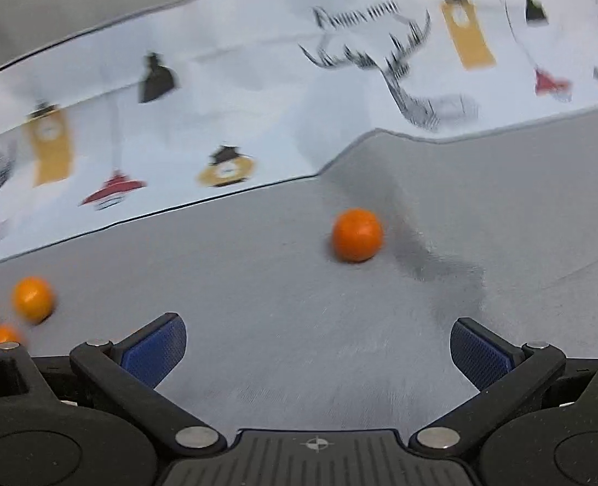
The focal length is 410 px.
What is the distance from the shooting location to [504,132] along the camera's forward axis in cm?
40.7

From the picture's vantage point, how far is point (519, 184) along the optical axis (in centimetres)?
33.8

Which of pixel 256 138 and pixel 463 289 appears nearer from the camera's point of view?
pixel 463 289

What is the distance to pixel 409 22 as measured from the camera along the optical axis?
48.8cm

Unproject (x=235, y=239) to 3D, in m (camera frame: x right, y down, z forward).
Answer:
(-0.053, -0.003, 0.342)

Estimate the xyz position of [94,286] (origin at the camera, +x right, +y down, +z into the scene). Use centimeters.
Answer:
(-17.7, 3.9, 32.3)

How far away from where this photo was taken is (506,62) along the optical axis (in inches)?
19.22

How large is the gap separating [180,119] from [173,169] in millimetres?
80

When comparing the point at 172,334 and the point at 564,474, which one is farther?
the point at 172,334

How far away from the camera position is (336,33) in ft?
1.666

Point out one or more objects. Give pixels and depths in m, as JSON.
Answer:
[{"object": "lone orange fruit", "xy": [356, 236], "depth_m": 0.294}]

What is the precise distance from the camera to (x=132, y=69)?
1.551ft

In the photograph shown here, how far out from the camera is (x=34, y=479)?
0.042 m

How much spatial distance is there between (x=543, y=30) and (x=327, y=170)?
46.5 centimetres

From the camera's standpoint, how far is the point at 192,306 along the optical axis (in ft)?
0.967

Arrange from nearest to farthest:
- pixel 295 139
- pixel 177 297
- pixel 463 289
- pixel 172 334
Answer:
pixel 172 334, pixel 463 289, pixel 177 297, pixel 295 139

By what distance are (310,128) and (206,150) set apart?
4.76 inches

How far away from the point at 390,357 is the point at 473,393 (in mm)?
56
